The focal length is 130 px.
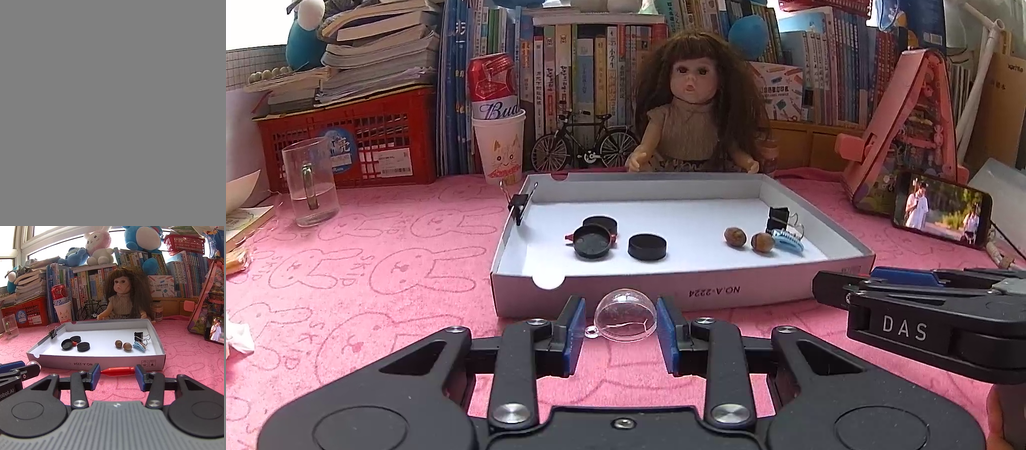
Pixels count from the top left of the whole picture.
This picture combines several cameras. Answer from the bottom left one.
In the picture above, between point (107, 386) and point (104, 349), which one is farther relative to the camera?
point (104, 349)

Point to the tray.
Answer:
(101, 363)

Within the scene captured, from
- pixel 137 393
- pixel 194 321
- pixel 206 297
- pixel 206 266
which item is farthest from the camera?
pixel 206 266

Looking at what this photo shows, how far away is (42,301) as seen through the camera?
551 mm

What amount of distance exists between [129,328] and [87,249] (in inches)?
19.45

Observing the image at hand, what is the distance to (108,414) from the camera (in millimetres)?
50

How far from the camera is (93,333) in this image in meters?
0.425

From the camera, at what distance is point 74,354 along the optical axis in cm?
30.6

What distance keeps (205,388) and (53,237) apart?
1000 mm

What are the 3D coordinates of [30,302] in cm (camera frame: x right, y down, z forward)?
(-42.3, -18.1, 54.6)

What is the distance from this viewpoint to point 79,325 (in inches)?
17.82

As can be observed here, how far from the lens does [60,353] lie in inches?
12.31

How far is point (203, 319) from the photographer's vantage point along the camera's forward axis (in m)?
0.324

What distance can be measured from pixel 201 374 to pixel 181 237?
0.610 metres

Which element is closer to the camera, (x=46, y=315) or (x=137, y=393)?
(x=137, y=393)

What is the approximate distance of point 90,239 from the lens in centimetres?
52.7

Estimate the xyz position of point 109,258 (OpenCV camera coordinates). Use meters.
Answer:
(-0.015, -0.376, 0.528)

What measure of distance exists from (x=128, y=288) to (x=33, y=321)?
1.697 ft
